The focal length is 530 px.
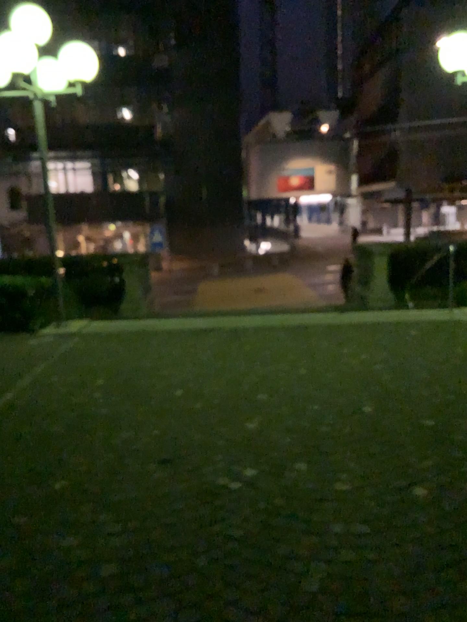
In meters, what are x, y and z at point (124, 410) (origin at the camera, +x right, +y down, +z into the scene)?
(-0.87, 0.86, 4.25)

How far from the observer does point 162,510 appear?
2.78 meters

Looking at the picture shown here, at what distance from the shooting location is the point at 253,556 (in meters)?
2.38

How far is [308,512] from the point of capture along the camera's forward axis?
2713mm

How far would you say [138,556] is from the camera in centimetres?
242

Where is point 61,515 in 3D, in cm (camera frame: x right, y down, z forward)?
(-90, 111, 278)

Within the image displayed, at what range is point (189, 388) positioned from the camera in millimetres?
4746

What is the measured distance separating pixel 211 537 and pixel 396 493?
1055mm

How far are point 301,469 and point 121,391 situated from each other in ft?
6.88

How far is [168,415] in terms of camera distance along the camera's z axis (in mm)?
4121

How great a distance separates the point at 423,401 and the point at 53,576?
9.86 feet

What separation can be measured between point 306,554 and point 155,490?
98cm

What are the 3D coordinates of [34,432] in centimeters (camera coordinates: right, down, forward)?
(-145, 94, 387)

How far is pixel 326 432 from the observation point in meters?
3.70

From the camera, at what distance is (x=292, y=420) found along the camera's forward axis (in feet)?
12.9

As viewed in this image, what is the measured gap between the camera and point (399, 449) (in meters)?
3.39
